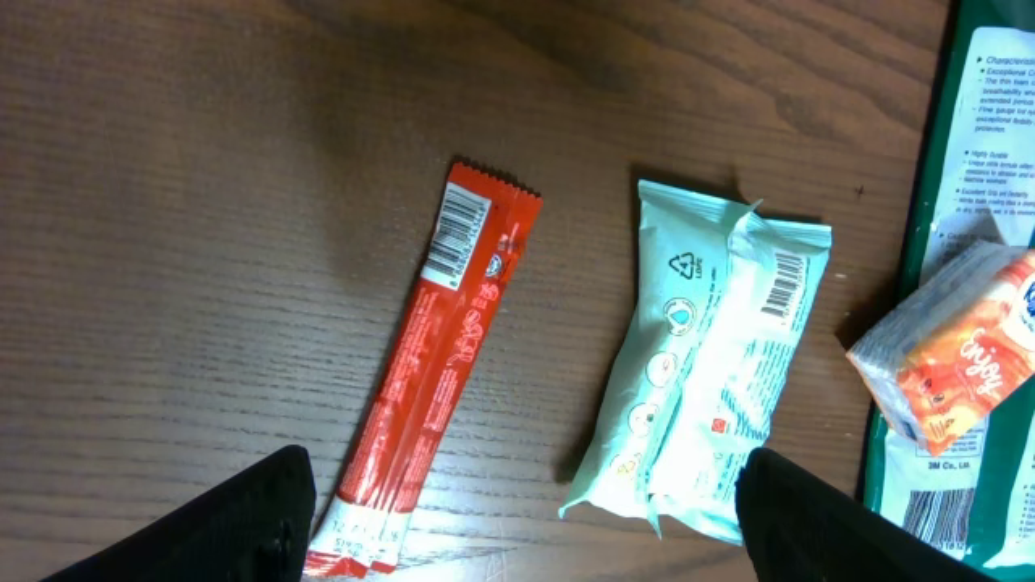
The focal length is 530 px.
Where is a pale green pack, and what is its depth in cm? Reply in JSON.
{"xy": [731, 265], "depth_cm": 18.1}
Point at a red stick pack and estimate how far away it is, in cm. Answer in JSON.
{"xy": [490, 210], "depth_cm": 17.8}
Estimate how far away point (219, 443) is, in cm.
18.1
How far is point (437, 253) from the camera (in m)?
0.176
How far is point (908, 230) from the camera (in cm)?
22.1
